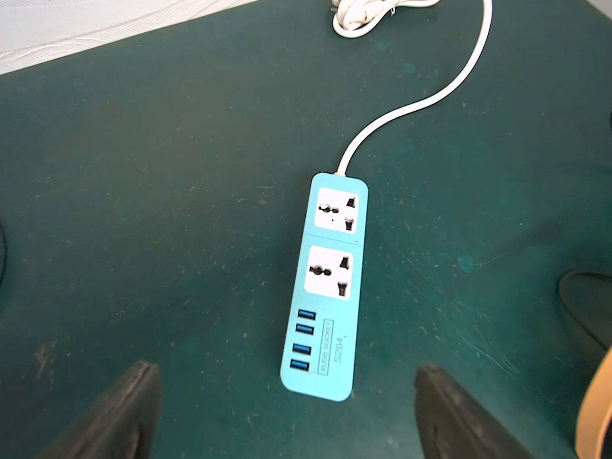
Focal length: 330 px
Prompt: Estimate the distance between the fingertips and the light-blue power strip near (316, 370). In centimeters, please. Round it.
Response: 14 centimeters

